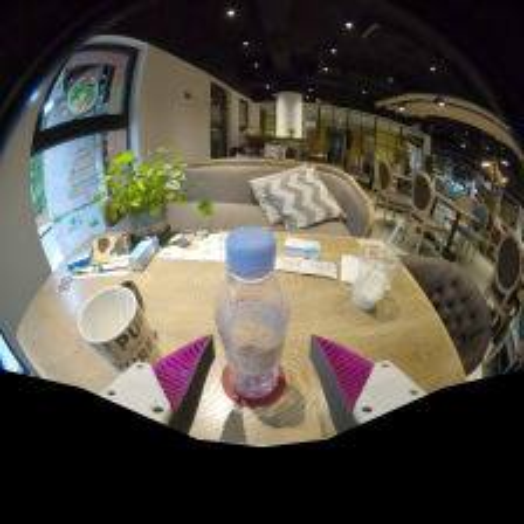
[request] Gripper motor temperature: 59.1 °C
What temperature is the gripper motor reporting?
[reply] The gripper motor is reporting 59.1 °C.
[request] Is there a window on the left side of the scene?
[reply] Yes, there is a window on the left.
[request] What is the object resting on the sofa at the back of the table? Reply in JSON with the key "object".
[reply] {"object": "cushion"}
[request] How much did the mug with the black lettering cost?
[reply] Can't tell from the photo.
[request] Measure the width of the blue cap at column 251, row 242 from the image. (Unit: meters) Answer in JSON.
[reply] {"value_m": 0.028}
